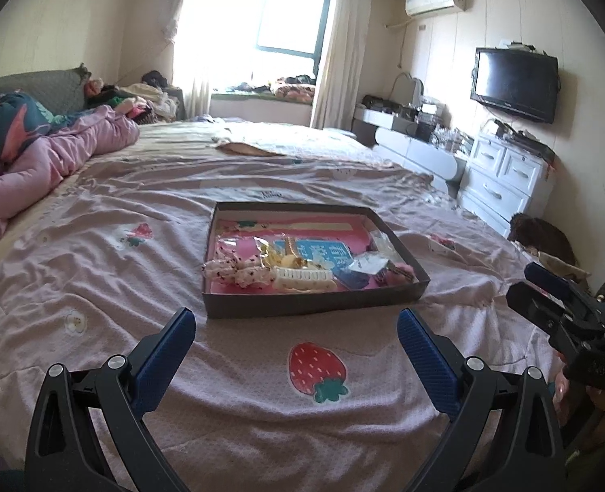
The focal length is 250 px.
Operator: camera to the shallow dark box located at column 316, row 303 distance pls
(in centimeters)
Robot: 27.5
